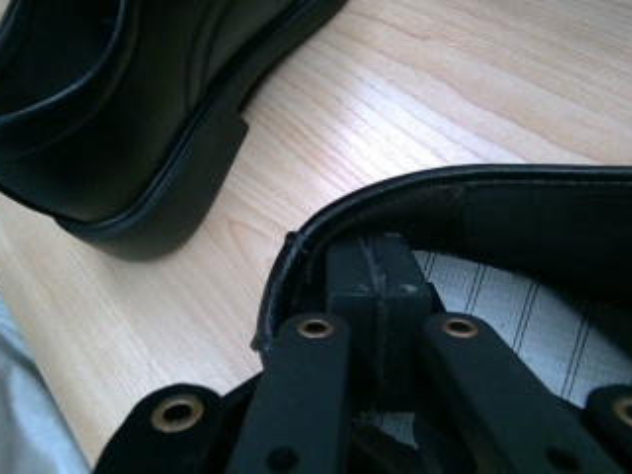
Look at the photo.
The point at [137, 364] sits 21 cm from the camera.
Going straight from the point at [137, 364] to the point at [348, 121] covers 15 cm.
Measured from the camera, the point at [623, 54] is 17 cm away.
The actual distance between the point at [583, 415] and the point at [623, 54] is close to 17 cm.
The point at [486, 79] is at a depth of 19 cm.
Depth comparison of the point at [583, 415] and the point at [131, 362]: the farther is the point at [131, 362].
